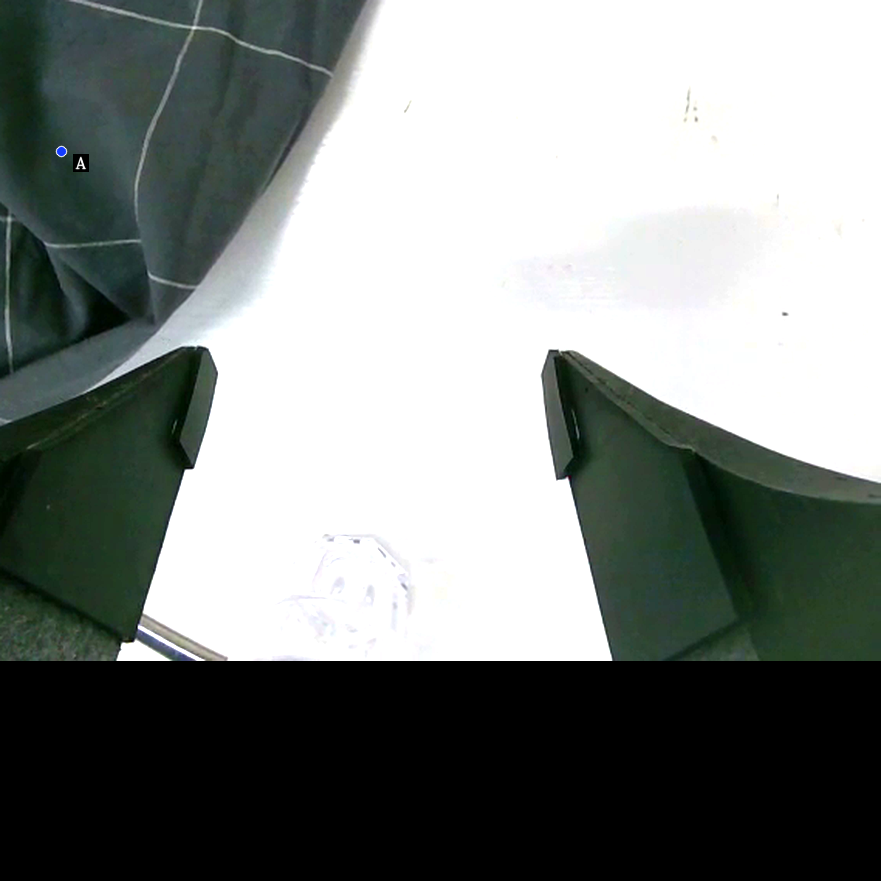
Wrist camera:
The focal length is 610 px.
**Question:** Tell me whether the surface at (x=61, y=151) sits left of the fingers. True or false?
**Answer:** true

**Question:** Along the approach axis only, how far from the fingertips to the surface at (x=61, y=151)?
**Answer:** 10.0 cm

